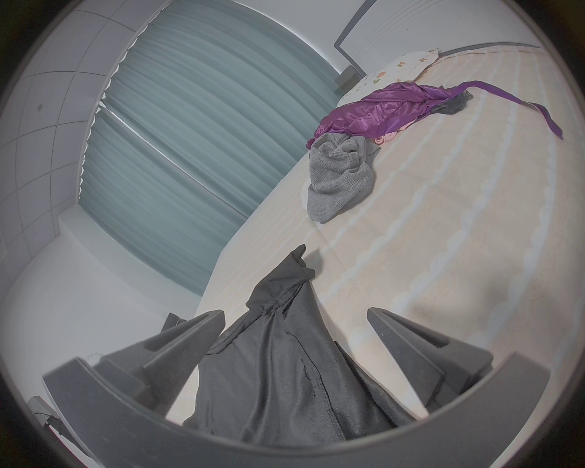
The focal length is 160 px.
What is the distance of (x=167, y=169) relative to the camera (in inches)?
51.07

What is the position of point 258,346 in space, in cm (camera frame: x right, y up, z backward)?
(-5.7, -19.2, -23.2)

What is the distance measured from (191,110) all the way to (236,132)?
1.675 feet

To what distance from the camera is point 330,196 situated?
0.292 metres

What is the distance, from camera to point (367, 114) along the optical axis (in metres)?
0.311

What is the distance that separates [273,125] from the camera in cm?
124.0

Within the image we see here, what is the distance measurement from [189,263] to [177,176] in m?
1.161

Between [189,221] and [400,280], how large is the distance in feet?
6.441

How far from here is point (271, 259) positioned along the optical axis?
0.429m

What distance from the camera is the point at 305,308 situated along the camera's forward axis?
8.39 inches

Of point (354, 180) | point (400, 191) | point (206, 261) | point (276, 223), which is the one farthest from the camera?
point (206, 261)

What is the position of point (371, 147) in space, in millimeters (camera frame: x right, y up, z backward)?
(188, 207, -321)

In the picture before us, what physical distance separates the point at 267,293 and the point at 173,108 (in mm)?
1847

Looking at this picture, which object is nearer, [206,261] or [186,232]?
[186,232]

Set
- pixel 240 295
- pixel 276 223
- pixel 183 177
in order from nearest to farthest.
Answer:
pixel 240 295 → pixel 276 223 → pixel 183 177

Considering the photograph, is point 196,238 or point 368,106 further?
point 196,238

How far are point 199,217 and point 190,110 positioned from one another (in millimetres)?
1096

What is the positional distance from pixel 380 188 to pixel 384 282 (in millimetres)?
170

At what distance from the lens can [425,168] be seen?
0.607 ft

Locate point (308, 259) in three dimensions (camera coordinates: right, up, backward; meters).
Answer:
(0.031, -0.048, -0.294)

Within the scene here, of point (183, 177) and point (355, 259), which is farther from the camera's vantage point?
point (183, 177)

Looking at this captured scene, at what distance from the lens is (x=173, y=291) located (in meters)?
1.941

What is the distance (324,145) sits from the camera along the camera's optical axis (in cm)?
30.1
